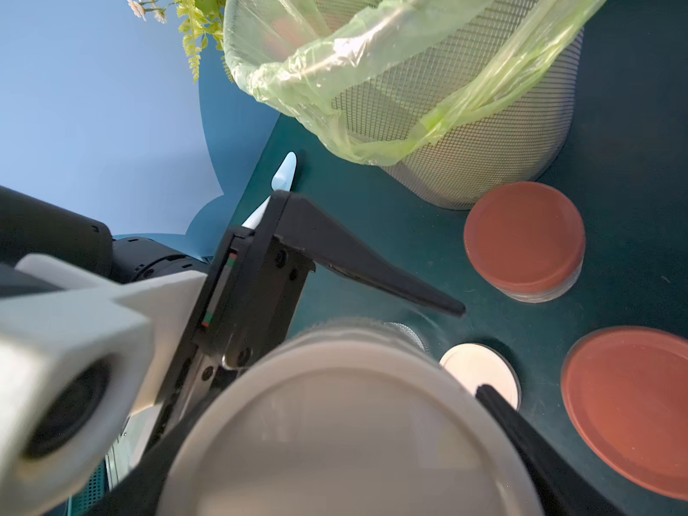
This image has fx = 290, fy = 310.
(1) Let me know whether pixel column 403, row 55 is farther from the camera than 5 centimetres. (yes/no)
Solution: yes
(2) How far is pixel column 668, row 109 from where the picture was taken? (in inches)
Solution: 10.7 inches
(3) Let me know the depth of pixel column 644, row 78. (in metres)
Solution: 0.286 metres
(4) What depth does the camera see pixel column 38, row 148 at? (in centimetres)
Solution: 48.6 centimetres
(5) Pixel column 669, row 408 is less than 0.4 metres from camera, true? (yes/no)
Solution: yes
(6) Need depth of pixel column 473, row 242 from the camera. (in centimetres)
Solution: 24.8 centimetres
